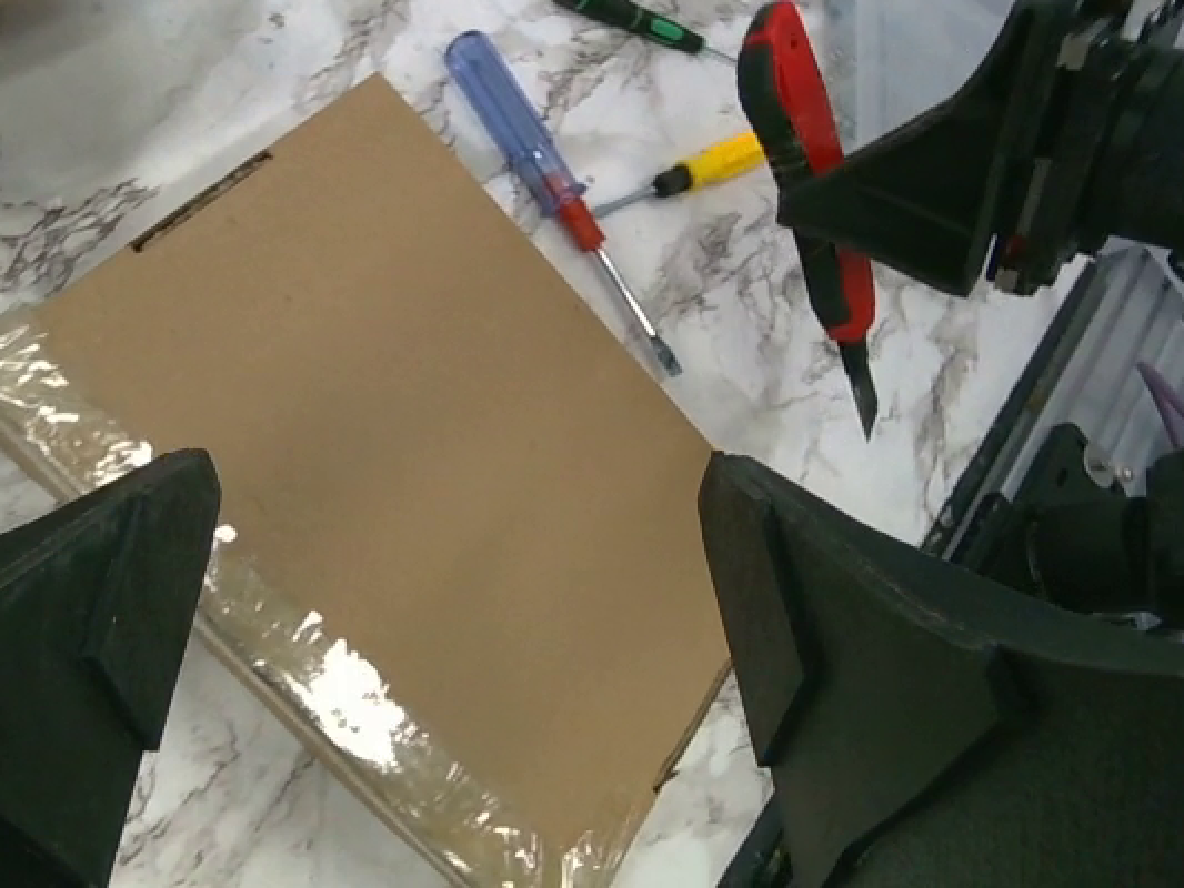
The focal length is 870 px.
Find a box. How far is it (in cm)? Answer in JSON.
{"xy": [378, 489], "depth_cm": 28.8}
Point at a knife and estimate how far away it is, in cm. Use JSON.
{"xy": [811, 154], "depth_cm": 34.1}
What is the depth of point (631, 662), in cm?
31.3
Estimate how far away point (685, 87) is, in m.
0.499
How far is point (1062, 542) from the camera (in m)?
0.490
